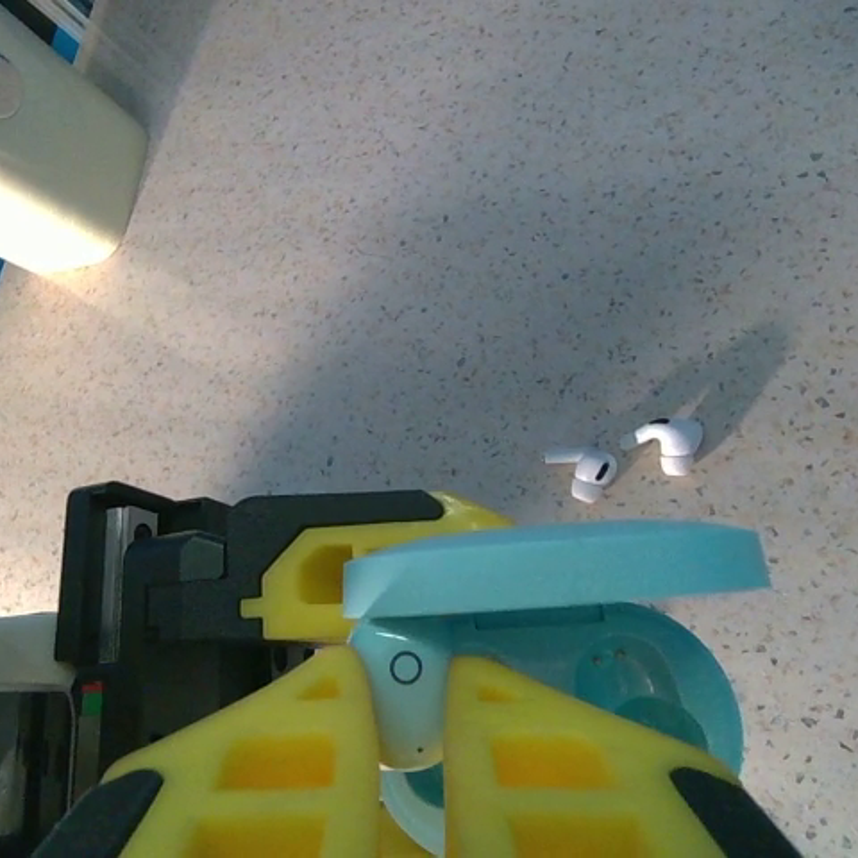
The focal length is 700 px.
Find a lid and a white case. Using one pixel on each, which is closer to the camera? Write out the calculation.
Lid: at (501, 571), depth ≈ 8.3 cm
White case: at (36, 186), depth ≈ 45.7 cm
Depths: 8.3 < 45.7
Closer: lid
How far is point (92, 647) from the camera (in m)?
0.13
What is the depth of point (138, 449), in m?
0.44
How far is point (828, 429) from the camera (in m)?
0.26
